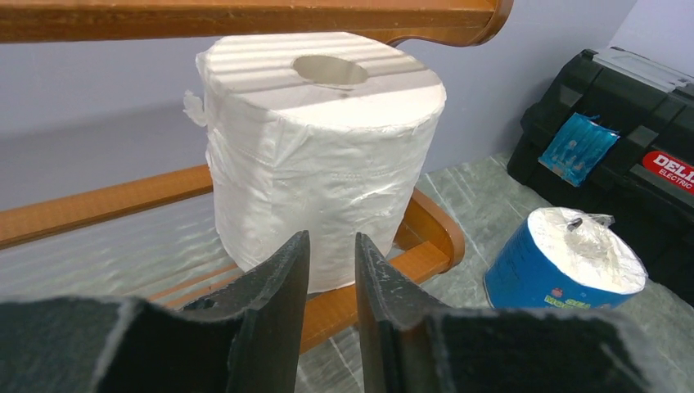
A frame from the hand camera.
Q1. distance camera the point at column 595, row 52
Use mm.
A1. around 493 millimetres

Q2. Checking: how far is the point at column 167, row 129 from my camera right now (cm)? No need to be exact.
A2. around 30 centimetres

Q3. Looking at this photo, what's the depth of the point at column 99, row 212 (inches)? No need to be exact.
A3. around 8 inches

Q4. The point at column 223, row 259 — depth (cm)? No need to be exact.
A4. around 38 centimetres

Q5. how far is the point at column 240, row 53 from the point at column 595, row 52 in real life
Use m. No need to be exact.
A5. around 0.54 metres

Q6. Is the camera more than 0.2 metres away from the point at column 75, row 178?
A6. yes

